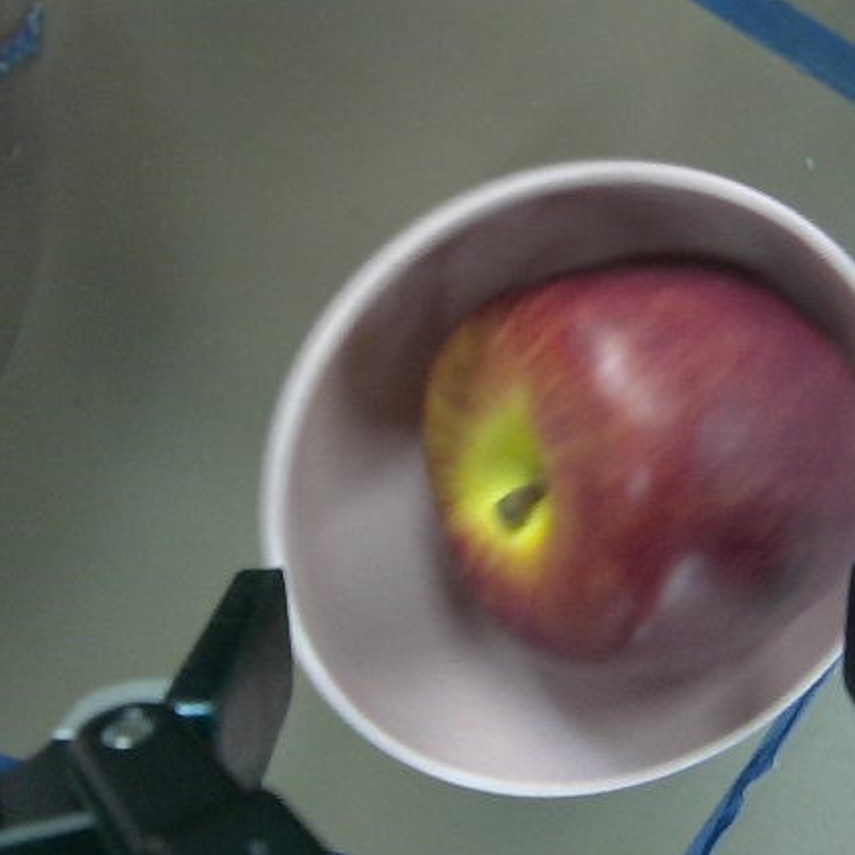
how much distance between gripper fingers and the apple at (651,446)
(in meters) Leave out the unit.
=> 0.030
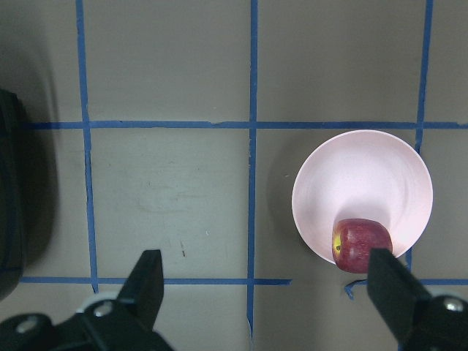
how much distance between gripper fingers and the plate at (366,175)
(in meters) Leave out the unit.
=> 0.381
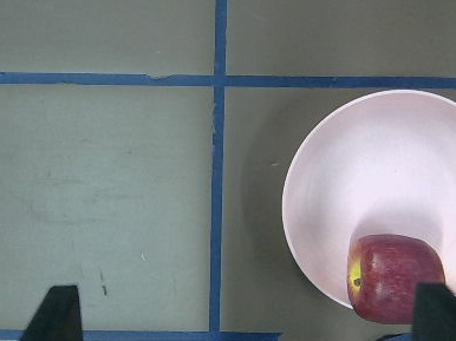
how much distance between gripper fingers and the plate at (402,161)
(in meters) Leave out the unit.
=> 0.372
